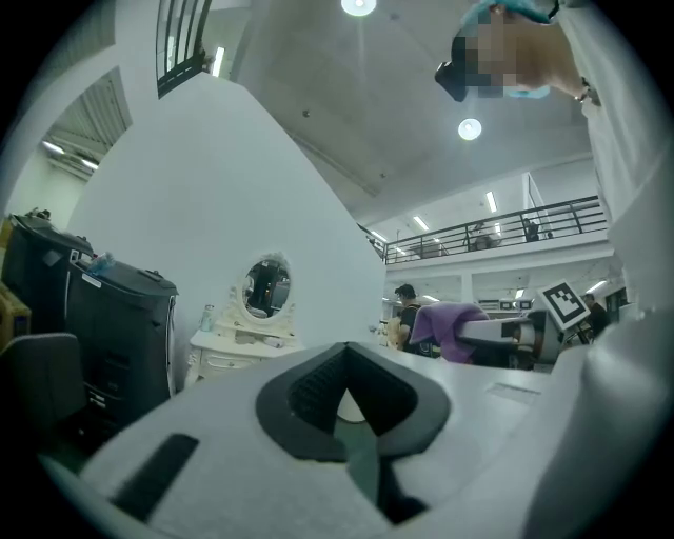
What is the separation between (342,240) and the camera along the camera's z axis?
2.141 m

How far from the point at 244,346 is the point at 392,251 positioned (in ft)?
16.424

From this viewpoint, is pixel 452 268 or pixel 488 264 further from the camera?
pixel 452 268

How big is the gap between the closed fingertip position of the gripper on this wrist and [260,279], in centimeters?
157.0

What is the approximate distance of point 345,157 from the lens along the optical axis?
14.993ft

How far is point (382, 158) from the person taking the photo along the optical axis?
4.305m

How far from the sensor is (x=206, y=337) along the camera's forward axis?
937 mm

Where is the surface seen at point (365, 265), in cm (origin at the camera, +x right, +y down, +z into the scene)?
(37.1, -3.1, 237.7)

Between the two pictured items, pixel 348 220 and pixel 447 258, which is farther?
pixel 447 258

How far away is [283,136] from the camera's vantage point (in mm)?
1715

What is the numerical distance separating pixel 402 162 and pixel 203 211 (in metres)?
5.178

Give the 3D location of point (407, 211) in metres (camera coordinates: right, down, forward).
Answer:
(2.352, -2.042, 5.306)

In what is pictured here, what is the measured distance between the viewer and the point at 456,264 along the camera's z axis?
3307 mm

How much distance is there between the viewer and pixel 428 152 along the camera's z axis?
364.4 cm

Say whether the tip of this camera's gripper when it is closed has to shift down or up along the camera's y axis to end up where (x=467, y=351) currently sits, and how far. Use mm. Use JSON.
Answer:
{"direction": "down", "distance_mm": 53}

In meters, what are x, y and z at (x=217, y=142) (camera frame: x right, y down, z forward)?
(-1.340, -1.359, 1.194)

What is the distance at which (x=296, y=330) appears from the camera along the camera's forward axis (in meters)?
1.582

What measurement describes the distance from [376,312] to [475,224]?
3677mm

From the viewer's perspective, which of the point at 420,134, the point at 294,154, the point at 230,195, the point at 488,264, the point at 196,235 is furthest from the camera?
the point at 420,134

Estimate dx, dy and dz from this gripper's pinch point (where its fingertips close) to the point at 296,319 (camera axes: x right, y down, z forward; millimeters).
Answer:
(-480, 491, 1488)

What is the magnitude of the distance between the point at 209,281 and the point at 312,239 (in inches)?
45.28

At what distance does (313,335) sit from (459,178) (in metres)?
5.736

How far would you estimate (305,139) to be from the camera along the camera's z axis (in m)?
4.090

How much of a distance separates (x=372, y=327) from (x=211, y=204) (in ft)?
8.248

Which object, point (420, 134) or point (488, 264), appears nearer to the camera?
point (488, 264)

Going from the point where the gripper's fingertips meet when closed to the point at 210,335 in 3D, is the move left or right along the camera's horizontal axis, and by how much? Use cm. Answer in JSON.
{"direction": "left", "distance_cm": 104.4}

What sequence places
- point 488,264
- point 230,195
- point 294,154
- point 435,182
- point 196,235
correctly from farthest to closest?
point 435,182, point 488,264, point 294,154, point 230,195, point 196,235
